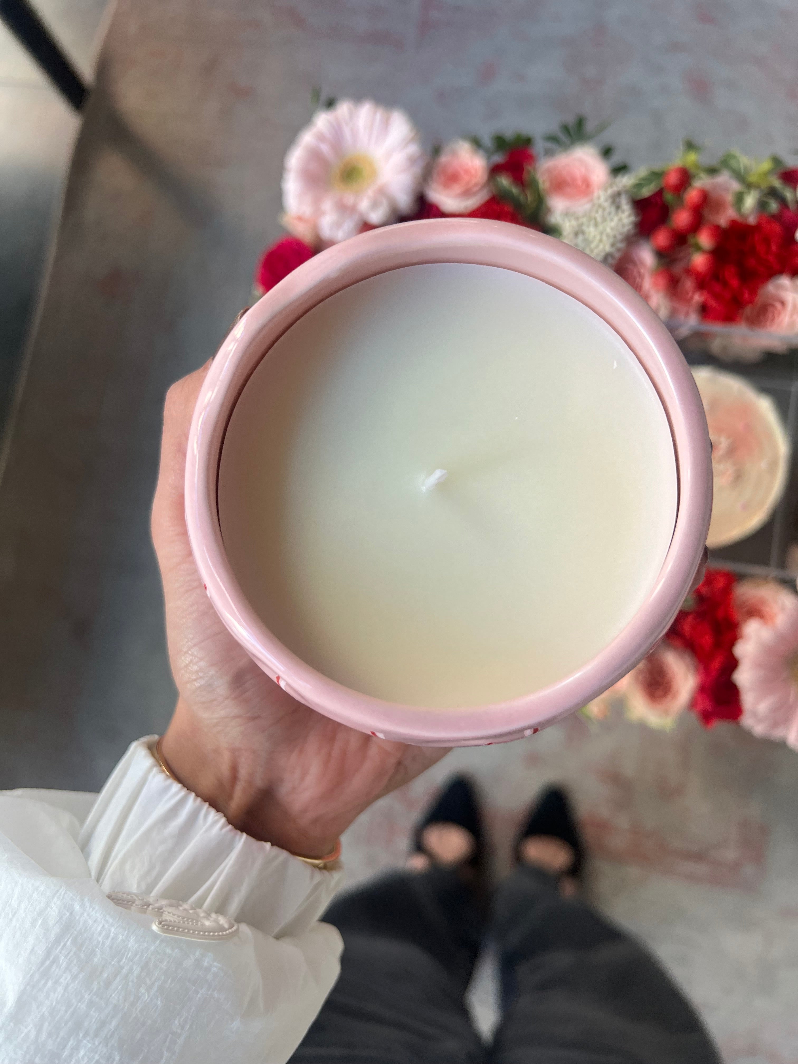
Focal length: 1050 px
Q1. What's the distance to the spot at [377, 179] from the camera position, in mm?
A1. 356

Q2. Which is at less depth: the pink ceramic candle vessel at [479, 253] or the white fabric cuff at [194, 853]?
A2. pink ceramic candle vessel

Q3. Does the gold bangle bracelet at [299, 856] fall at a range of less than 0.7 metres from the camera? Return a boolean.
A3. true

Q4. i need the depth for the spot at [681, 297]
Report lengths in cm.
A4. 34.9

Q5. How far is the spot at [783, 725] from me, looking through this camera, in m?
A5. 0.340

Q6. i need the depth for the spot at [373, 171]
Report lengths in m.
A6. 0.358

